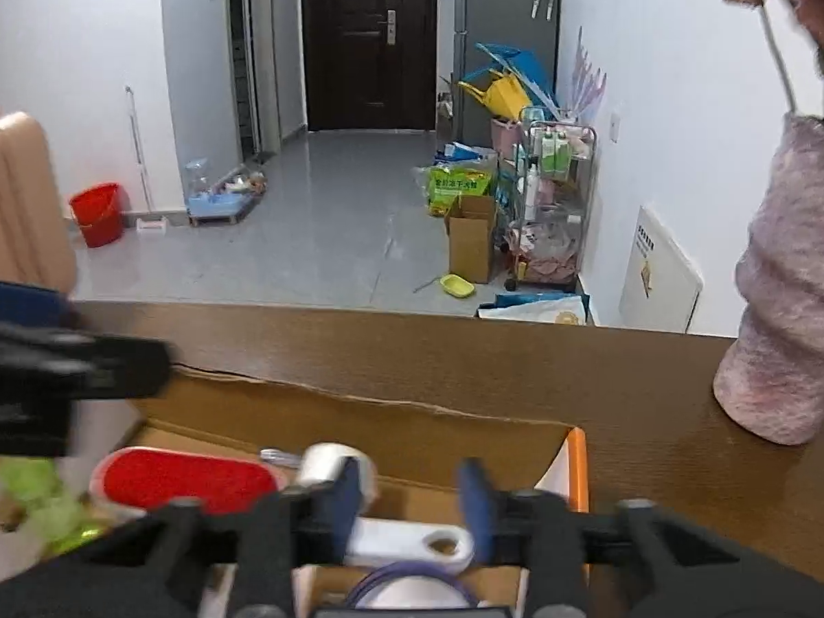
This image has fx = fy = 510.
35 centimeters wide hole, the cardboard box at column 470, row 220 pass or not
yes
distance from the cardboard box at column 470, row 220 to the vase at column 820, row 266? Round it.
approx. 174 centimeters
